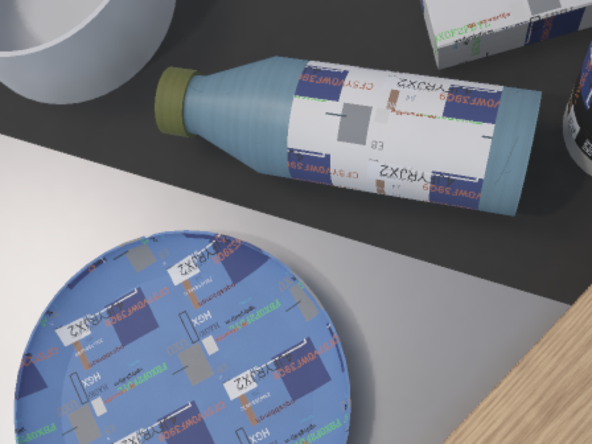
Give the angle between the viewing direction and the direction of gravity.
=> Approx. 18°.
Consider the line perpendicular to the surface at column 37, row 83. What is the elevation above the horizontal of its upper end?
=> Approx. 1°.
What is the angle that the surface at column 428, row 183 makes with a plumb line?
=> Approx. 28°.
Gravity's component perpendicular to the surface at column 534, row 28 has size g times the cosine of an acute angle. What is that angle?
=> Approx. 90°.
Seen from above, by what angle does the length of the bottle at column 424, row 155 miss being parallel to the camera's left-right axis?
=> Approx. 13°.
